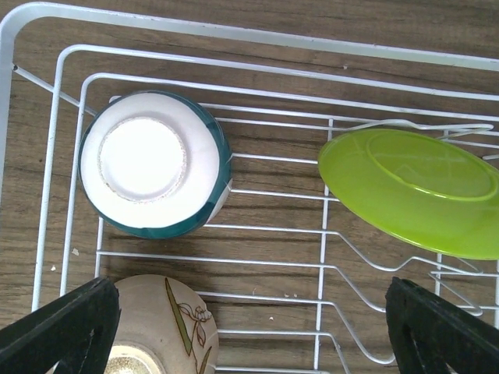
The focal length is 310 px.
If the dish rack located at (x=335, y=124) were slid to the lime green plate located at (x=418, y=187), which way would it move in the image, down or up? down
Moving the gripper left: does that take it toward the lime green plate located at (x=418, y=187)? (Y/N) N
The lime green plate located at (x=418, y=187) stays where it is. Does the dish rack located at (x=335, y=124) need to be moved left or right to reach it? right
